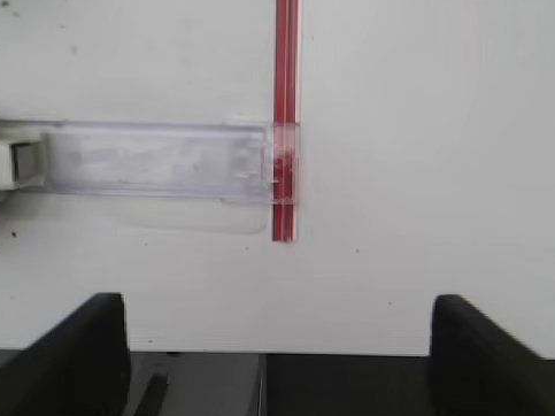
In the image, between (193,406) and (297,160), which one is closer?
(297,160)

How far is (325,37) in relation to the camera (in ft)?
0.84

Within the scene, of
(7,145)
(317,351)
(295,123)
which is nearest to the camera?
(7,145)

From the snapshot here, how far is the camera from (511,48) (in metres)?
0.26

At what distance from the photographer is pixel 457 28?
25.5 cm

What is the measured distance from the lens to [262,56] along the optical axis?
0.841 ft

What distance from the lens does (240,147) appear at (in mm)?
263

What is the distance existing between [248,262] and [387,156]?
0.08 m

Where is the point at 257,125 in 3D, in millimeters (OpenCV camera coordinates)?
(-9, -39, 262)

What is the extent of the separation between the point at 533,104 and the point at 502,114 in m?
0.01

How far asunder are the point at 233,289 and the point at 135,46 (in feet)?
0.41

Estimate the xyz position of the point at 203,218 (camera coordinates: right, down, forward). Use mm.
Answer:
(-35, 5, 270)

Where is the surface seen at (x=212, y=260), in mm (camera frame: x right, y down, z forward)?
(-32, 25, 274)

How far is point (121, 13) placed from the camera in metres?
0.25

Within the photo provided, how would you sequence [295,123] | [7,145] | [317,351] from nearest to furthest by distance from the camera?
[7,145] < [295,123] < [317,351]

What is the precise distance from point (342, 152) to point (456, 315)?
0.546 feet

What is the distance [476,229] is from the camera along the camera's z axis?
273mm

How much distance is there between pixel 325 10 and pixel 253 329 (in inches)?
6.14

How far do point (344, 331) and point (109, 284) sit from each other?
0.12m

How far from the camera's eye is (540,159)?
26.7 cm

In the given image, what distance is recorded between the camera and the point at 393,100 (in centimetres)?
26.1

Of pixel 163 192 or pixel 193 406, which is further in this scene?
pixel 193 406

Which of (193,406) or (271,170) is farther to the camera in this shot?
(193,406)
